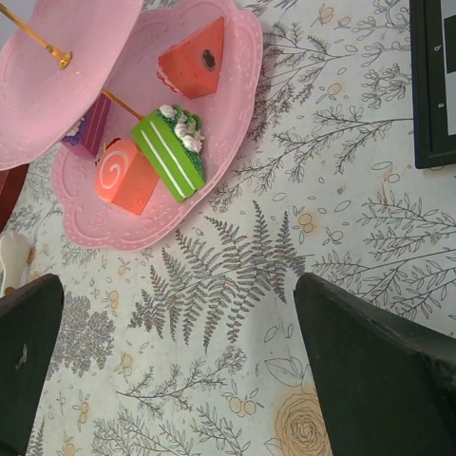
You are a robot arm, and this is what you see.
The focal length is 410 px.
Which direction, right or left, in the image should the red wedge be carried to place it onto the pink roll?
Answer: left
Which side of the pink roll is its far side from the gripper, left or right, as the camera sees it?
Answer: left
